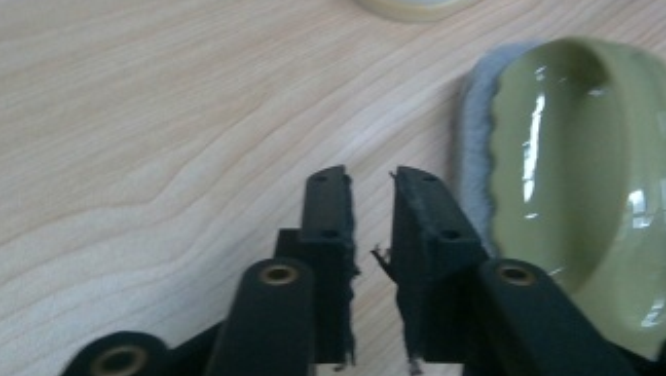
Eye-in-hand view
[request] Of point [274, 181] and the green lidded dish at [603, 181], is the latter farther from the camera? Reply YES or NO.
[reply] NO
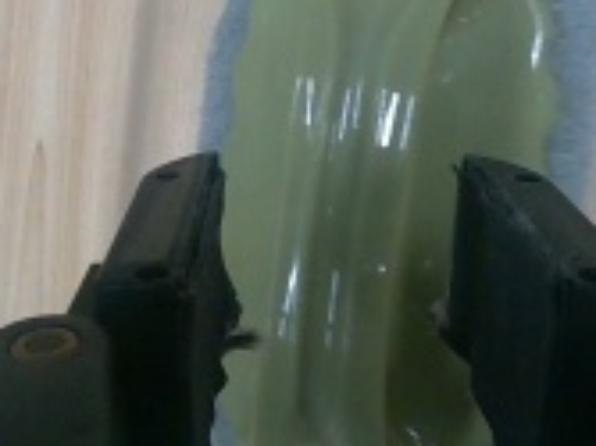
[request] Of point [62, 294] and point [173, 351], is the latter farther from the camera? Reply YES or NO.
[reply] NO
